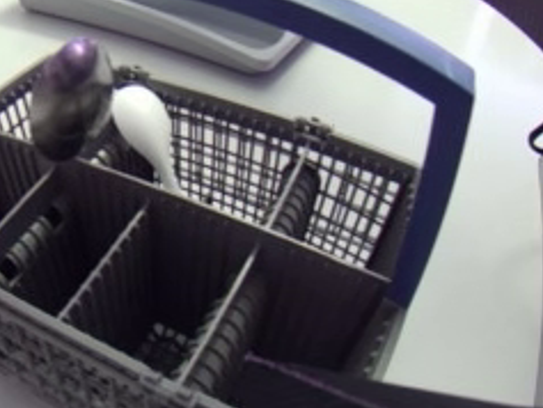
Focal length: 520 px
Query: depth from camera for the basket at (140, 280)
Result: 23.8 cm
Query: What's the as-the-crow-flies distance from point (278, 393) to the basket at (140, 280)?
Result: 16.1 cm
Query: When you look at this photo, can you tell me which of the two, point (408, 255) or point (221, 83), is positioned farther away from the camera that took it?
Result: Point (221, 83)
Query: Checking: how far is point (408, 255) from point (454, 319)?
Result: 18.8 cm
Query: Report the depth value at point (296, 193).
Result: 25.1 cm
Query: does point (211, 65) sit closer to the lens than point (278, 393) does
Result: No
Query: Checking: how far is point (211, 65) from point (221, 83)?
Result: 3.3 cm
